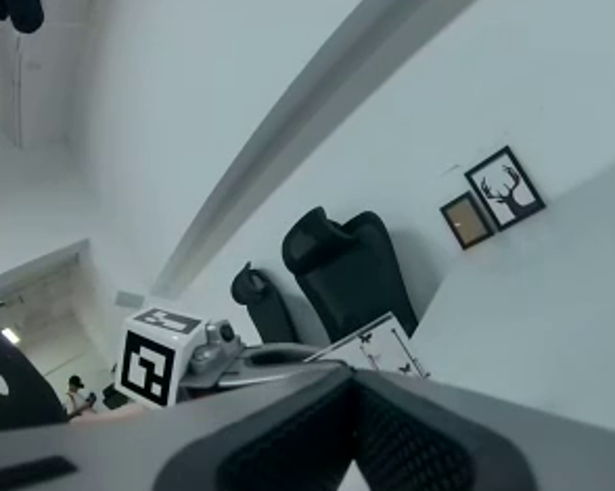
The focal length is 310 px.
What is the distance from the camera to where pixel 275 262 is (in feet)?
4.78

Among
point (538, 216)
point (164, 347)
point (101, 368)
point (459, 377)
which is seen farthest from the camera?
point (101, 368)

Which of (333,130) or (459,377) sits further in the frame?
(333,130)

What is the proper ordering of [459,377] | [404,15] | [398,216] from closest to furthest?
[459,377]
[404,15]
[398,216]

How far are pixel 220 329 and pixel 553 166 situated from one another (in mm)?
826

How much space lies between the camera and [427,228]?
36.73 inches

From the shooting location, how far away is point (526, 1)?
1.702ft

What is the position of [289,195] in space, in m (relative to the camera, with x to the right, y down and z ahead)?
(-0.072, -0.196, 1.243)

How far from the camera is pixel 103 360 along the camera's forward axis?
4.31 meters

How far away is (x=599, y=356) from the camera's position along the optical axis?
0.23 meters

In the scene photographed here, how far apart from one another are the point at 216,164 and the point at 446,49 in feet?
3.05

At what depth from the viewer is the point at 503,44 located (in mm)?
602

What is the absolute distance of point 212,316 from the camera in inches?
82.56

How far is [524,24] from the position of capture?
1.793ft

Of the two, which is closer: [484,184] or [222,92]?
[484,184]

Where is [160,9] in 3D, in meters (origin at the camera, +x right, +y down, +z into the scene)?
(-0.685, -0.995, 1.147)

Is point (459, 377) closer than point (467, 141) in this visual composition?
Yes

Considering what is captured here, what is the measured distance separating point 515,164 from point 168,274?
2069 millimetres

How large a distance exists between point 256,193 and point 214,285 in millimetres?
794

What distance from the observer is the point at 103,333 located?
153.67 inches

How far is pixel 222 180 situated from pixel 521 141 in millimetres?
1079

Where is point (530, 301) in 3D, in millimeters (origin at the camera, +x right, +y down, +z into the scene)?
(335, 93, 406)

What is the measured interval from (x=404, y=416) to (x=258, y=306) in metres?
1.47
